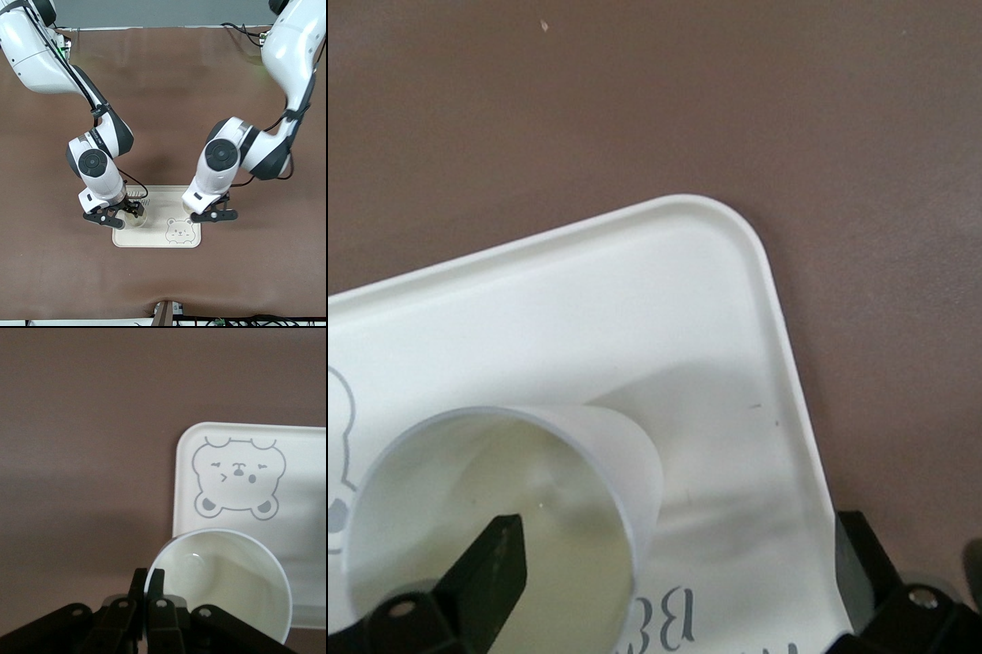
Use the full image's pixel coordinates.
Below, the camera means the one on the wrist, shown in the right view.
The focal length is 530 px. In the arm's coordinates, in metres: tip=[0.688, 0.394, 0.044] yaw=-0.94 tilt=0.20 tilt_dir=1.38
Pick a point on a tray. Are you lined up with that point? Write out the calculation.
Tray: pixel (549, 314)
Going straight down, the gripper lands at: (699, 485)
Offset right in the picture ≈ -0.061 m
Offset up in the picture ≈ 0.068 m
Picture right, in the arm's axes = (cos(yaw), sin(yaw)) = (cos(-0.94), sin(-0.94)) = (0.590, -0.808)
Picture up, in the arm's axes = (-sin(yaw), cos(yaw)) = (0.808, 0.590)
Move = offset right × picture right + offset up × picture up = -0.061 × (0.590, -0.808) + 0.068 × (0.808, 0.590) = (0.019, 0.089) m
Goal = tip + move = (0.688, 0.394) + (0.019, 0.089) = (0.707, 0.483) m
Length of the move = √(0.019² + 0.089²) = 0.091 m
Lined up (within 0.02 m)? 0.091 ≥ 0.02, so no
